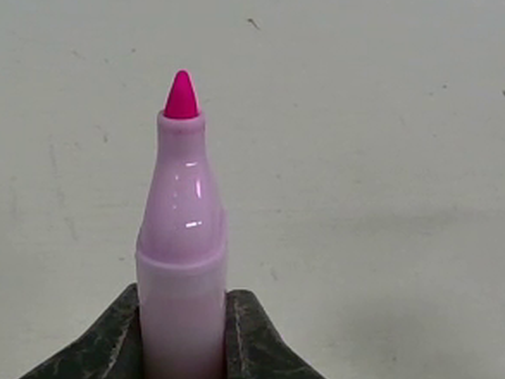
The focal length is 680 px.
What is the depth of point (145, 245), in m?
0.11
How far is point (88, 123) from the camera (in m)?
0.40
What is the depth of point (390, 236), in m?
0.44
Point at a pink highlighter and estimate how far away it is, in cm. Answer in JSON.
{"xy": [181, 238], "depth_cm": 10.3}
